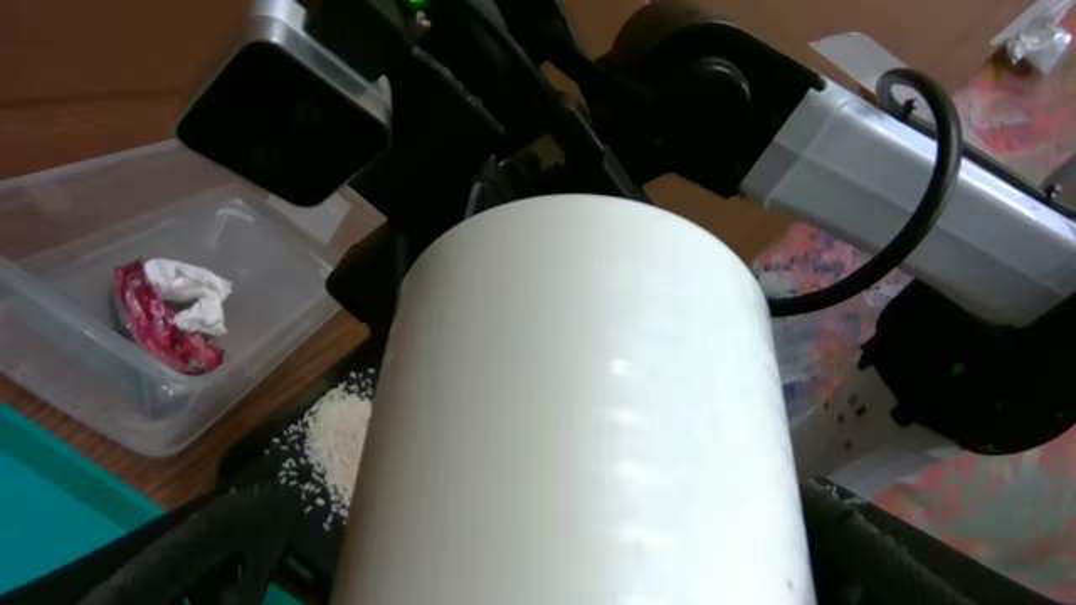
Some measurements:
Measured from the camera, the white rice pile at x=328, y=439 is 48.2 cm away.
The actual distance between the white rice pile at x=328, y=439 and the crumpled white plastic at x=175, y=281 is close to 18.5 cm.
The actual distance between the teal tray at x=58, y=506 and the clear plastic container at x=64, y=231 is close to 21.5 cm.
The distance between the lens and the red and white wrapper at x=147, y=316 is 42.9 cm.
